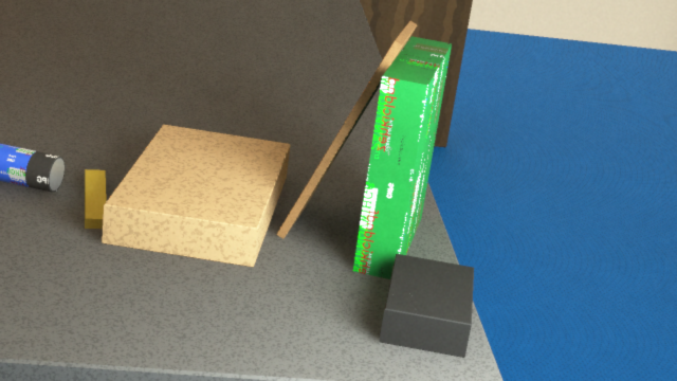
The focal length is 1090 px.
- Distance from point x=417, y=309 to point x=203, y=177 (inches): 10.1 inches
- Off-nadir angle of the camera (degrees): 67 deg
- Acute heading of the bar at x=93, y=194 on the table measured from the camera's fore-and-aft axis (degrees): 15 deg
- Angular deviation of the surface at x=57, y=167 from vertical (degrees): 1 deg
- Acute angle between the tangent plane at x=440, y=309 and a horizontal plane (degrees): 0 deg
